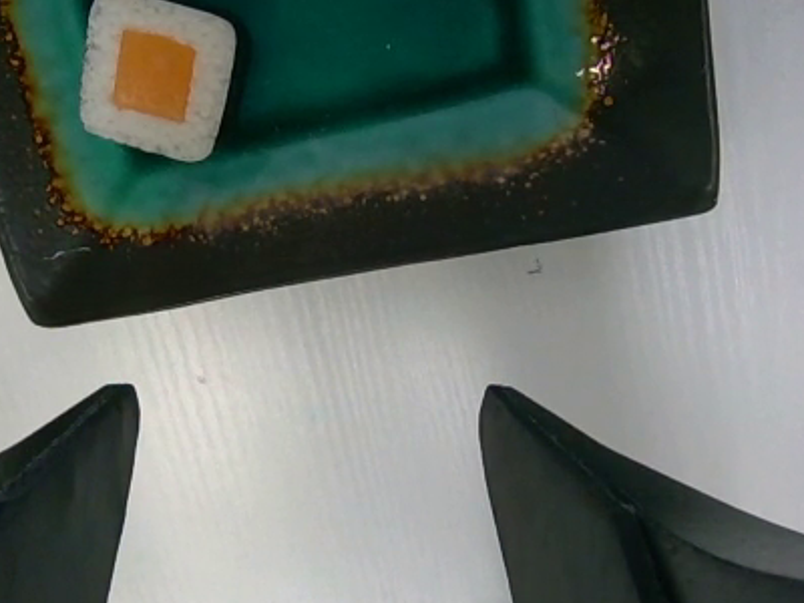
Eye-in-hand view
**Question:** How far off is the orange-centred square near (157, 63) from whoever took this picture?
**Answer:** Around 20.9 centimeters.

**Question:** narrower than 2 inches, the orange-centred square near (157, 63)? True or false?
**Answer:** True.

